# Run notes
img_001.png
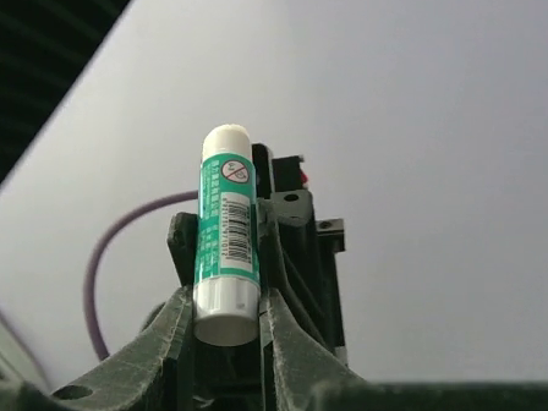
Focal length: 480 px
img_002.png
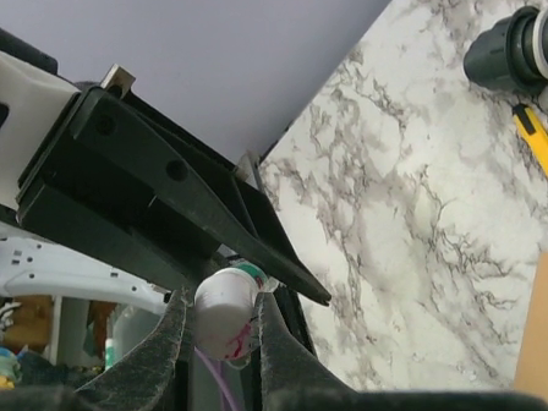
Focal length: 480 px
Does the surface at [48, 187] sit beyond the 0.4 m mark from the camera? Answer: no
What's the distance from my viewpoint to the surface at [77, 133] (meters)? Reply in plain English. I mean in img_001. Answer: The surface at [77, 133] sits about 0.763 m away.
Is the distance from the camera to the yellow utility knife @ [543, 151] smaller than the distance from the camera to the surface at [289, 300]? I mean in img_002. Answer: yes
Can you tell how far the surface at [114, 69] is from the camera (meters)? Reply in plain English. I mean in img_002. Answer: The camera is 0.200 m from the surface at [114, 69].
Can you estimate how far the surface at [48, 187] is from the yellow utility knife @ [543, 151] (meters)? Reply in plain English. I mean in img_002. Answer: It comes to 0.377 m.
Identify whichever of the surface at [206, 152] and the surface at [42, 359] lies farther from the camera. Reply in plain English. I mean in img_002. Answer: Farther: the surface at [42, 359]
